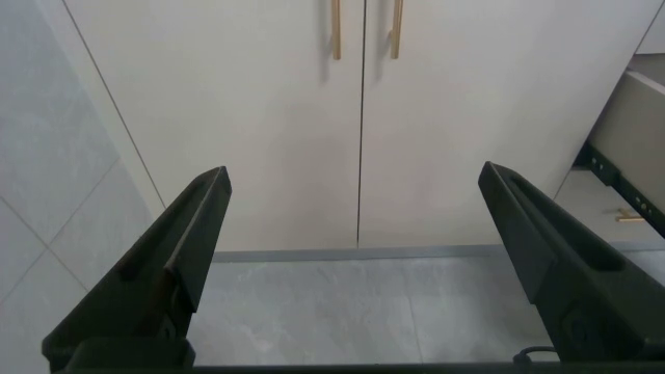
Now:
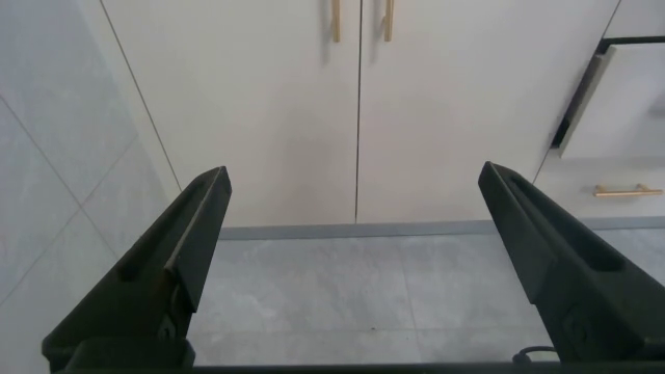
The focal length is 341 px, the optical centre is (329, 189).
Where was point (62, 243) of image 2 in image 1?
[22, 292]
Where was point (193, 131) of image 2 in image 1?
[180, 154]
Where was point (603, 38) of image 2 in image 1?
[636, 54]
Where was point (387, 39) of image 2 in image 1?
[393, 57]
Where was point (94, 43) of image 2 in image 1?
[63, 60]
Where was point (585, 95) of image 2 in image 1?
[612, 115]
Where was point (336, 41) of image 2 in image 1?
[336, 58]
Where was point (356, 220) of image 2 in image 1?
[358, 244]
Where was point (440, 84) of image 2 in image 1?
[452, 104]
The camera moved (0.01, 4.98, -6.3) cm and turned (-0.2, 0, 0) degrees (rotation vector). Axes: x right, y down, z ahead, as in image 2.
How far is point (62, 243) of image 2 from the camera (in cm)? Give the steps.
In image 1: (22, 292)
Lens distortion: small
Corrected for the turn = (22, 292) rotated by (0.2, 0, 0) degrees = (22, 291)
Parallax in y = 291 - 243 = 48 px
Pixels from centre = 291 - 189 = 102 px
Depth = (focal length · move down - pixels from centre · move ahead) / parallax = (341 · 4.98 - 102 · (-6.3)) / 48 = (1698.18 - (-642.6)) / 48 = 2340.78 / 48 = 48.8 cm
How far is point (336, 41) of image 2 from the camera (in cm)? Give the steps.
In image 1: (336, 58)
Lens distortion: small
Corrected for the turn = (336, 58) rotated by (0.2, 0, 0) degrees = (336, 57)
Parallax in y = 57 - 41 = 16 px
Pixels from centre = 57 - 189 = -132 px
Depth = (focal length · move down - pixels from centre · move ahead) / parallax = (341 · 4.98 - (-132) · (-6.3)) / 16 = (1698.18 - 831.6) / 16 = 866.58 / 16 = 54.2 cm
